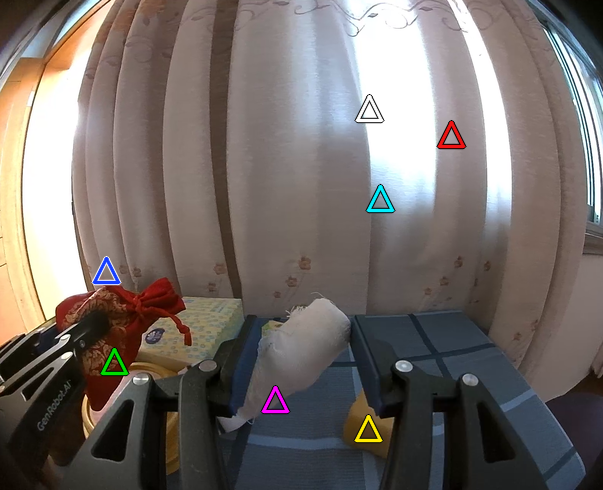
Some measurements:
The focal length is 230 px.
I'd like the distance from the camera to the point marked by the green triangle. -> 10.9 cm
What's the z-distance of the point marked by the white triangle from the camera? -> 26.6 cm
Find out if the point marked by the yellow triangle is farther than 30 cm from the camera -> no
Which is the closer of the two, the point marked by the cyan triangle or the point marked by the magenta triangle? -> the point marked by the magenta triangle
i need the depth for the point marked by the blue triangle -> 33.8 cm
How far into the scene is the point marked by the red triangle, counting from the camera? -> 24.3 cm
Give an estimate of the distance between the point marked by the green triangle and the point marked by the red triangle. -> 42.8 cm
